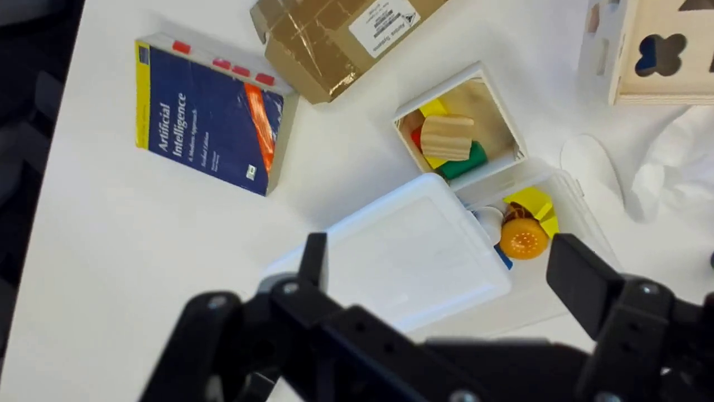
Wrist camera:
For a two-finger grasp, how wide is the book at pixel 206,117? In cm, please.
Roughly 24.6 cm.
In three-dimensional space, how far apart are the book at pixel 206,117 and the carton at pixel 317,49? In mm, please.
Somewhere around 222 mm.
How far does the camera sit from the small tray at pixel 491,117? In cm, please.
Maybe 56.2 cm.
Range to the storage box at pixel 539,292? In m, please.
0.667 m or so.
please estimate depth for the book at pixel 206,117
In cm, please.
Estimated at 63.0 cm.
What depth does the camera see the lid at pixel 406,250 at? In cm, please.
Maybe 55.4 cm.
